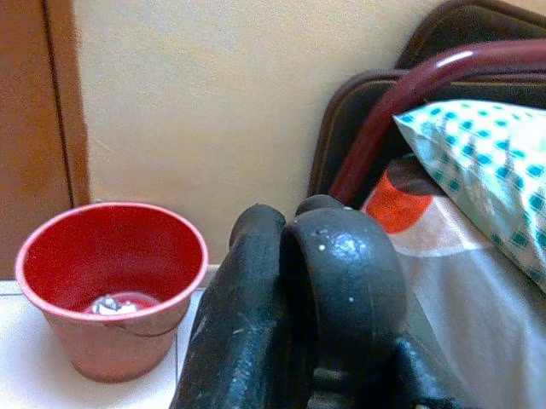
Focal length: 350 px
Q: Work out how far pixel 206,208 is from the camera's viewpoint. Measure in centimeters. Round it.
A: about 73 cm
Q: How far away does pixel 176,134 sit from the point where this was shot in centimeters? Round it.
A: about 60 cm
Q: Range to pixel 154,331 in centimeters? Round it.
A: about 58 cm
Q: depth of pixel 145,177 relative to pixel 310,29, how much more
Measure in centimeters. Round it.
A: about 12 cm
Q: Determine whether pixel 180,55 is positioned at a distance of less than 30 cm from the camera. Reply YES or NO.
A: NO
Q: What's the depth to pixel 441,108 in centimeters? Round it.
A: about 48 cm
